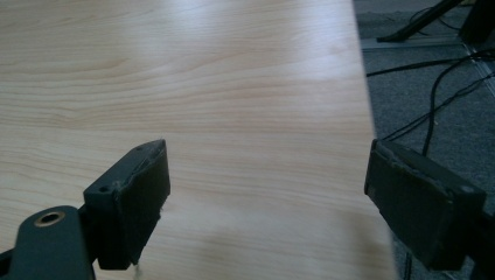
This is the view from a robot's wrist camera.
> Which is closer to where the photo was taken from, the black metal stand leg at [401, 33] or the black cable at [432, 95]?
black cable
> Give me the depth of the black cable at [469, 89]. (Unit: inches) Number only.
39.4
